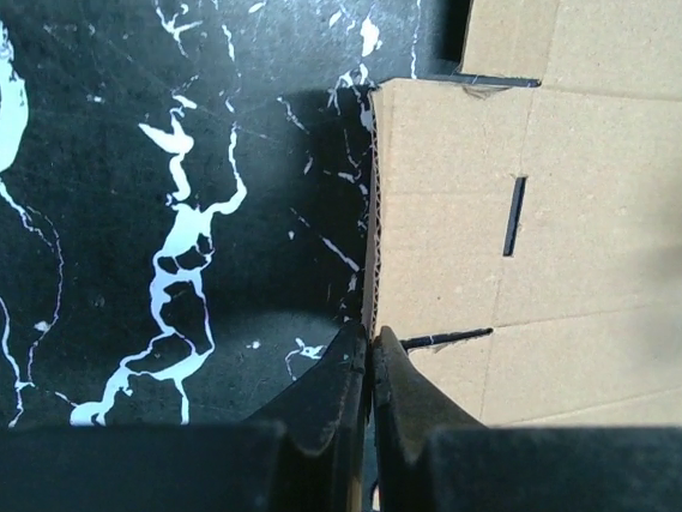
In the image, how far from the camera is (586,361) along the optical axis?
8.78 inches

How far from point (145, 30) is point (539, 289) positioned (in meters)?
0.159

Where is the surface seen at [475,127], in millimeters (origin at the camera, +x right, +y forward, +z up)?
(44, 168, 42)

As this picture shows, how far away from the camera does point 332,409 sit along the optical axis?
8.5cm

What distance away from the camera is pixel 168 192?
0.487 feet

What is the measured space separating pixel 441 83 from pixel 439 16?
0.019 m

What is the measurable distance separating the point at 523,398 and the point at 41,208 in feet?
0.625

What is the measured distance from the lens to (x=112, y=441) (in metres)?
0.034

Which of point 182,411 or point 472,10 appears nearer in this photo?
point 472,10

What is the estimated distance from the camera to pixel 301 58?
0.146 meters

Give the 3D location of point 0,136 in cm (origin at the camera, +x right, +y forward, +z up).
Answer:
(-8.3, 13.2, 2.9)

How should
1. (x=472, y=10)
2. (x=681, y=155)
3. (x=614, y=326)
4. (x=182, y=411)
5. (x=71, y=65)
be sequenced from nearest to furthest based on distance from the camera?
(x=71, y=65), (x=472, y=10), (x=182, y=411), (x=681, y=155), (x=614, y=326)

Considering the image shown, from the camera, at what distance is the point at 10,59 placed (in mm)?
127

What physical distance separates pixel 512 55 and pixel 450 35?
2.2 centimetres

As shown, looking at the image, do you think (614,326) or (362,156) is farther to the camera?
(614,326)

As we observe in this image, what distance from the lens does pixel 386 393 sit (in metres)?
0.092

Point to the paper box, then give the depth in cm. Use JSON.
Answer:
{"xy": [621, 221], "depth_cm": 20.1}

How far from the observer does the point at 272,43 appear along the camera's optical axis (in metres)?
0.143
